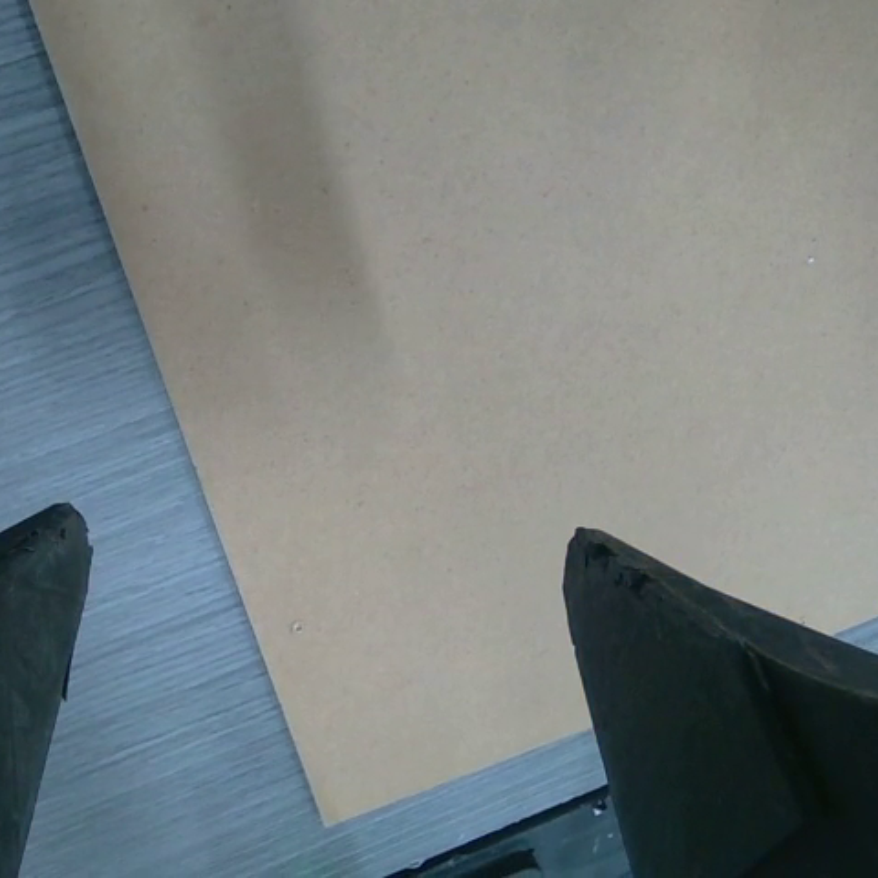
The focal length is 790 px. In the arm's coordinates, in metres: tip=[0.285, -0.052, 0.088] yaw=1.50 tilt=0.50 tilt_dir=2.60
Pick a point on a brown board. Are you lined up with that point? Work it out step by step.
Brown board: pixel (611, 264)
Where the gripper would land: (264, 392)
Offset right in the image ≈ 0.102 m
Offset up in the image ≈ 0.031 m
Image right, in the arm's axes = (cos(yaw), sin(yaw)) = (cos(1.50), sin(1.50)) = (0.071, 0.997)
Image up, in the arm's axes = (-sin(yaw), cos(yaw)) = (-0.997, 0.071)
Move = offset right × image right + offset up × image up = 0.102 × (0.071, 0.997) + 0.031 × (-0.997, 0.071) = (-0.024, 0.104) m
New position = tip + move = (0.285, -0.052) + (-0.024, 0.104) = (0.261, 0.052) m
Length of the move = √((-0.024)² + 0.104²) = 0.107 m
Lined up (within 0.02 m)? 0.107 ≥ 0.02, so no
